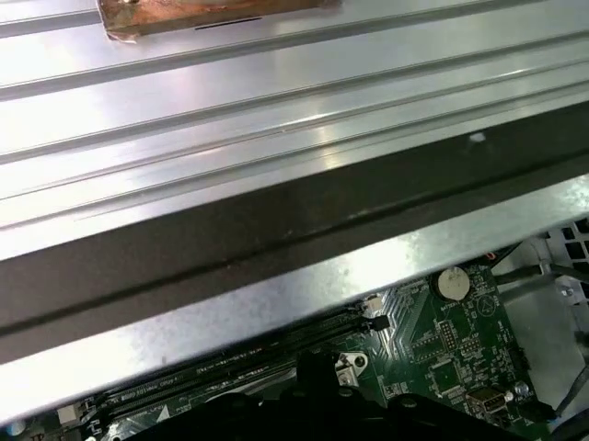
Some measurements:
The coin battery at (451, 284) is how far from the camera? Roughly 0.209 m.
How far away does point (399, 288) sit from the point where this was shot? Looks like 0.209 m.
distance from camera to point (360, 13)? Somewhere near 0.221 m.
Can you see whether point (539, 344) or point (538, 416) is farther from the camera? Point (539, 344), I'd say.
